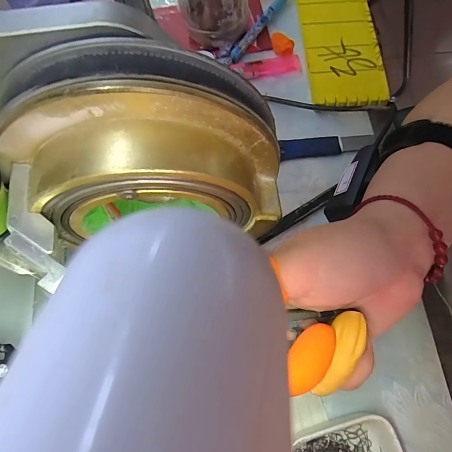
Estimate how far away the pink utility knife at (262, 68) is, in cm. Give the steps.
Opposite edges: (233, 70), (299, 56)
Physical size across the line of sight ~ 7.5 cm
Size in pixels = sqrt((299 - 233)**2 + (70 - 56)**2) = 67 px
Focal length ~ 310 px
Distance from the camera = focal length * physical size / size in pixels = 310 * 7.5 / 67 = 34.7 cm
